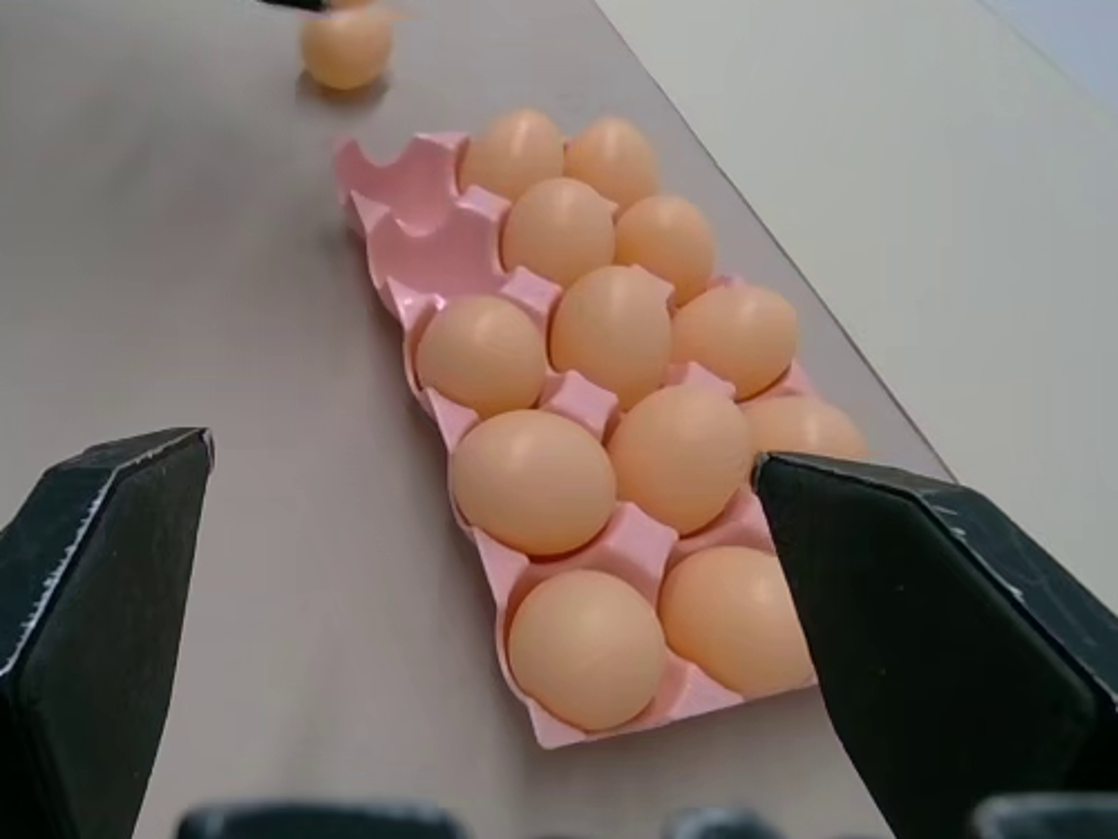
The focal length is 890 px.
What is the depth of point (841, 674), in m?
0.09
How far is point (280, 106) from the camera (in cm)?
37.8
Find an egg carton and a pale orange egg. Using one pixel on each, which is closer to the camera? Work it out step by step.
Egg carton: pixel (425, 236), depth ≈ 31.1 cm
Pale orange egg: pixel (730, 614), depth ≈ 22.3 cm
Compare the depths: 22.3 < 31.1
Closer to the camera: pale orange egg
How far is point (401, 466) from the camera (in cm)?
27.7
